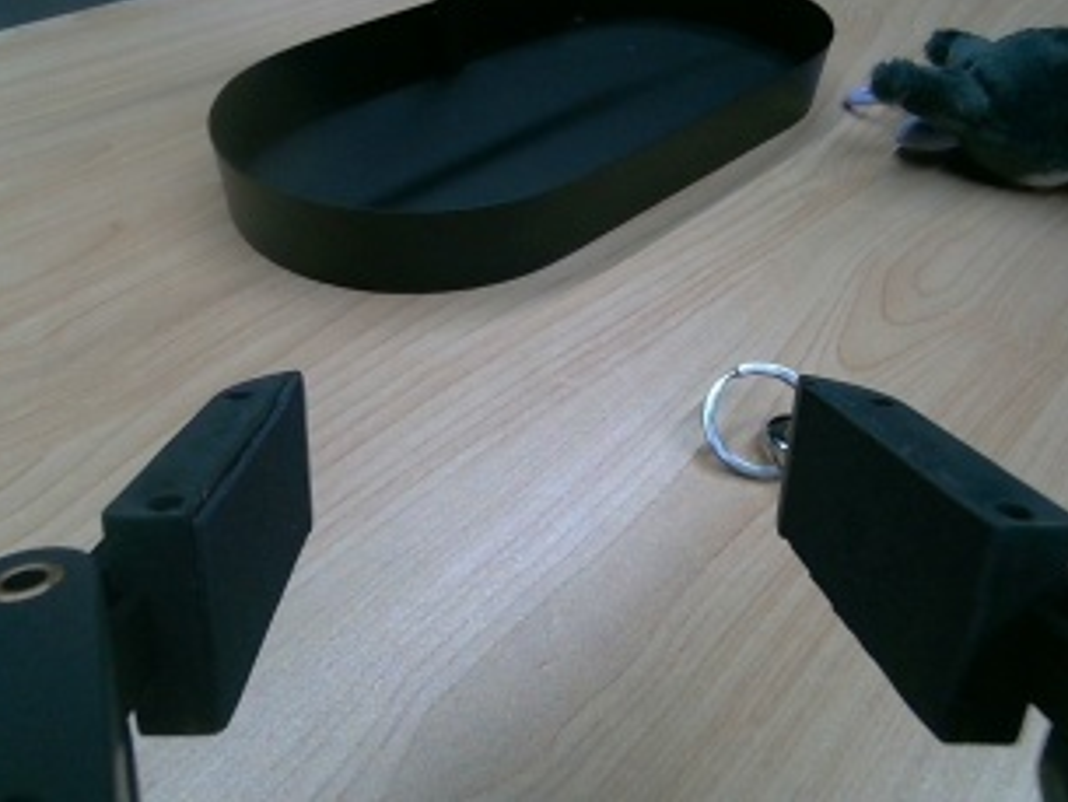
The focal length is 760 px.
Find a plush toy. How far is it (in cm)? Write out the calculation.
Position in the image: (1017, 99)
Edge pixels: (994, 43), (994, 173)
Apparent span = 173 − 43 = 130 px
True span ≈ 4.9 cm
Distance = focal length × true span / apparent span = 760 × 4.9 / 130 = 28.6 cm
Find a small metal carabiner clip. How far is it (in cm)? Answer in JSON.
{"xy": [758, 471], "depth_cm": 19.1}
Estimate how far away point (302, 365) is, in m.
0.224
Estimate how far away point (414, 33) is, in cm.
35.2
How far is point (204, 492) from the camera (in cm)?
7.0
